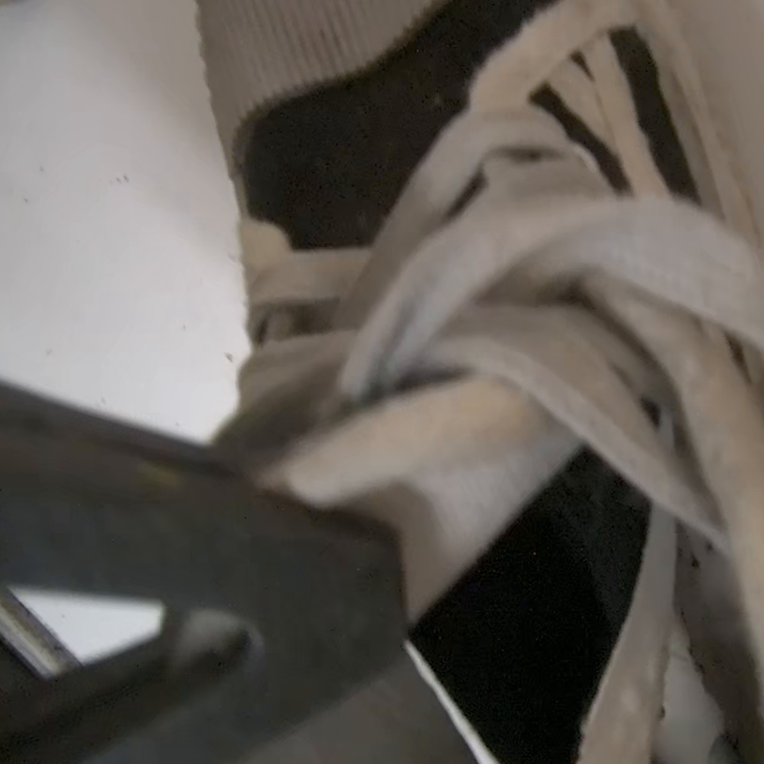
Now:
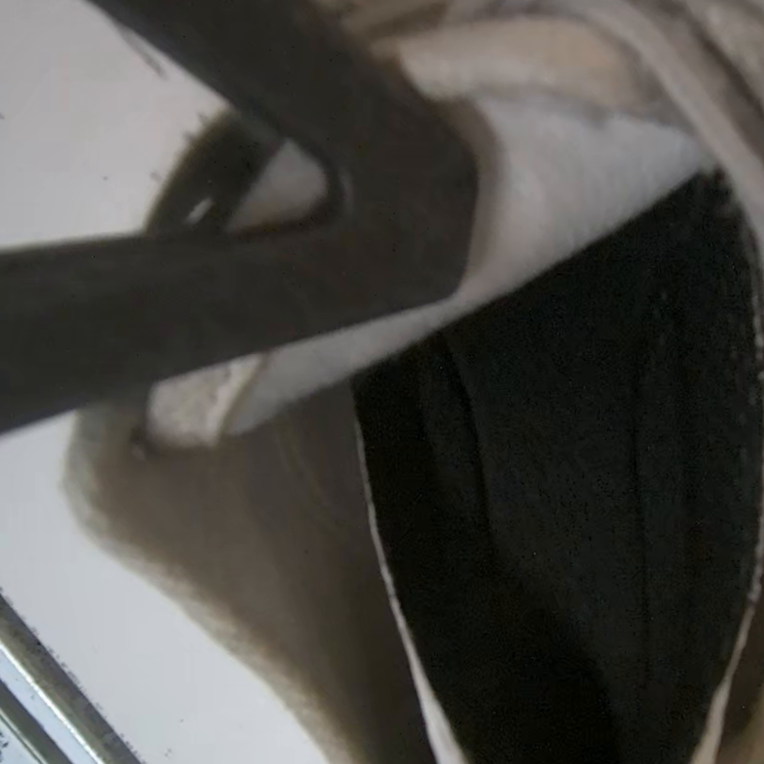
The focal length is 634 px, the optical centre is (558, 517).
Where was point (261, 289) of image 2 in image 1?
moved
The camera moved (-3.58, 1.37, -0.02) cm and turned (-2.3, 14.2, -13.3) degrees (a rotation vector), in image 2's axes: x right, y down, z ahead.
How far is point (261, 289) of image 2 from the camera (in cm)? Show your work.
In image 1: it moved, so can't triangulate
Depth ≈ 6.2 cm
